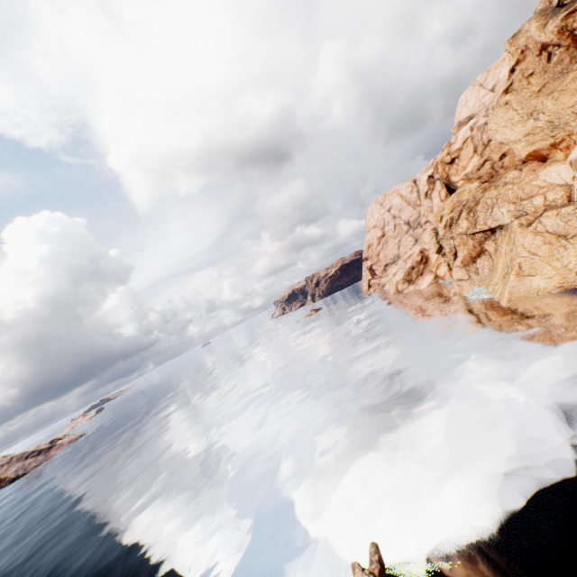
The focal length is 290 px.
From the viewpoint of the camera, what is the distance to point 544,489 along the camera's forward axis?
43.1ft

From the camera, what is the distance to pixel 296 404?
121 ft

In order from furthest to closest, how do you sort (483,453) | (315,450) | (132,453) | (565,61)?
(132,453), (565,61), (315,450), (483,453)

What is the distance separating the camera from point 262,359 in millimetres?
78312

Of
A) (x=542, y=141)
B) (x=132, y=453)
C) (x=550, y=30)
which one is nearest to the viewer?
(x=550, y=30)

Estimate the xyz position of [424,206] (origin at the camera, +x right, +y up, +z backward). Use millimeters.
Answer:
(35126, 21123, -74688)

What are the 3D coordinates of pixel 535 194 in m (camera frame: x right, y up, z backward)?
(32.09, 12.22, -37.41)

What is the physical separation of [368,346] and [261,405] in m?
18.4

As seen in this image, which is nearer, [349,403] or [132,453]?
[349,403]

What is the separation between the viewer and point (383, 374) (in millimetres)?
32594

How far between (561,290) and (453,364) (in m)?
15.3

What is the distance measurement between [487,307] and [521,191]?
17.3 metres

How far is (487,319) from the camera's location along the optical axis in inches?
1289

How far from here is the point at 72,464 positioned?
7106 centimetres

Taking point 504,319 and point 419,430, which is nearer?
point 419,430

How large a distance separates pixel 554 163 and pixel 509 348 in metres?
28.7

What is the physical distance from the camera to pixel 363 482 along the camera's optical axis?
18.9 meters

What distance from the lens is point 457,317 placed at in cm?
3762

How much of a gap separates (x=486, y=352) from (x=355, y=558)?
2051 cm

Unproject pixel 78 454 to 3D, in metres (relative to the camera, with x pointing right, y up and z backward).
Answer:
(-57.76, -45.84, -79.50)

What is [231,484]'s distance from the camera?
26656mm

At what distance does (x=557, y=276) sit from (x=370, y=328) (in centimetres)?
2781

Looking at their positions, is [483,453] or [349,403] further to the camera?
[349,403]
